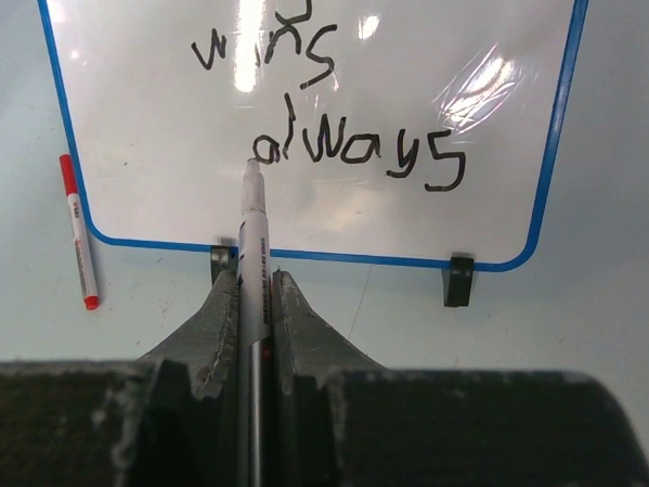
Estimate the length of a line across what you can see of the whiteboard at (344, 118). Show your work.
Real span ≈ 29.8 cm
Edges: (64, 118), (562, 118)
Span in pixels = 562 - 64 = 498 px
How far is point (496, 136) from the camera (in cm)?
25.1
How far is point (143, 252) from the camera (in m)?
0.36
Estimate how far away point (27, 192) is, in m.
0.40
